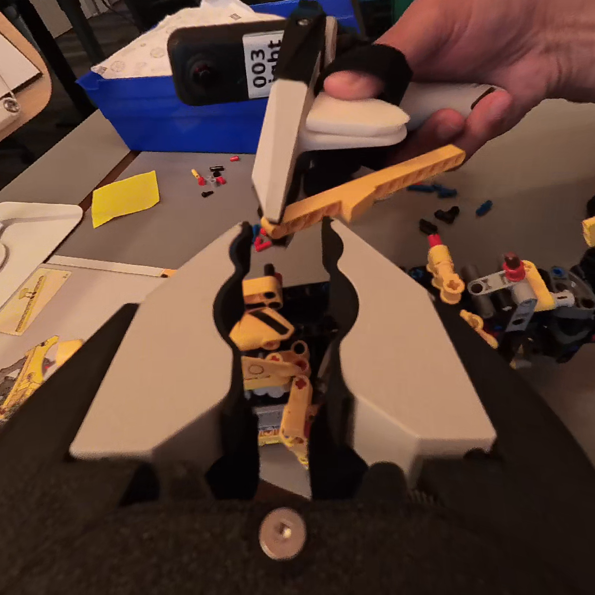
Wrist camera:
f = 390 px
From the viewpoint of this photo, the spot at pixel (383, 417) is 7.0 cm away.
Of the two, the spot at pixel (561, 157) and the spot at pixel (512, 348), the farther is the spot at pixel (561, 157).
The depth of the spot at pixel (19, 322) is 35.2 cm.
Of the spot at pixel (402, 50) and the spot at pixel (21, 111), the more remote from the camera is the spot at pixel (21, 111).
From the spot at pixel (21, 111) to the spot at pixel (19, 322) it is 18.8 cm.
Measured from the camera, the spot at pixel (220, 51) is 22.6 cm away.
